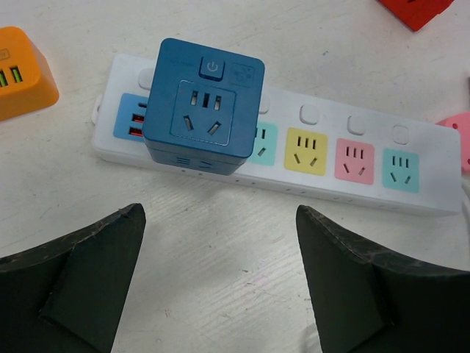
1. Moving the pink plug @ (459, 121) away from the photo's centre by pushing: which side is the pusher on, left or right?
Left.
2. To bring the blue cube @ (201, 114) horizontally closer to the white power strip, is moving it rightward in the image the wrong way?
No.
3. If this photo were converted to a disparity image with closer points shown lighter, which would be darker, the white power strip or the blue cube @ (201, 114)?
The white power strip.
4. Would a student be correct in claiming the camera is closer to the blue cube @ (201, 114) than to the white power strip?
Yes.
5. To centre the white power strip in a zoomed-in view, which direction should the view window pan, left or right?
Right.
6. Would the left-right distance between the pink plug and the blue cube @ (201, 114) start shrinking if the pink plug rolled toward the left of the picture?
Yes.
